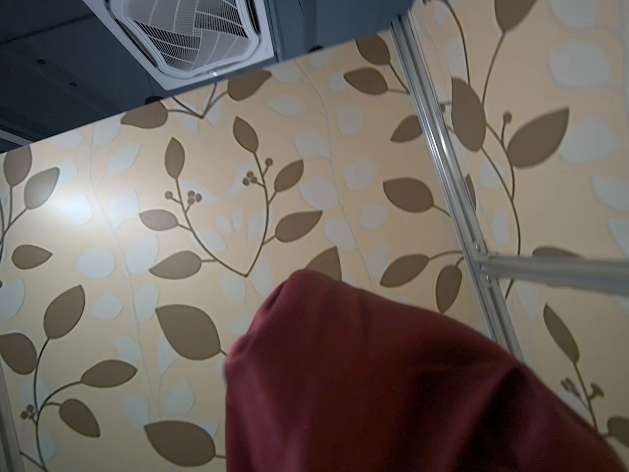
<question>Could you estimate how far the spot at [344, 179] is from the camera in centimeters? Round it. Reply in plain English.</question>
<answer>About 60 centimetres from the camera.</answer>
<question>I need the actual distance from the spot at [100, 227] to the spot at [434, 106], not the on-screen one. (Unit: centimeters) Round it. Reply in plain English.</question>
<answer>My estimate is 79 centimetres.</answer>
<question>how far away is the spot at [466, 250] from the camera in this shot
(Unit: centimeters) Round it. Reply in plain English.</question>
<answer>Around 58 centimetres.</answer>
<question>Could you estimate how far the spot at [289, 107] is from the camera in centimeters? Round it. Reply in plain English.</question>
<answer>Looks like 61 centimetres.</answer>
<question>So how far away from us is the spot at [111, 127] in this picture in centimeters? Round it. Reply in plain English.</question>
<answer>It's about 60 centimetres away.</answer>
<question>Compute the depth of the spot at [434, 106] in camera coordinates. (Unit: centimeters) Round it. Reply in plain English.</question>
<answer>Approximately 59 centimetres.</answer>
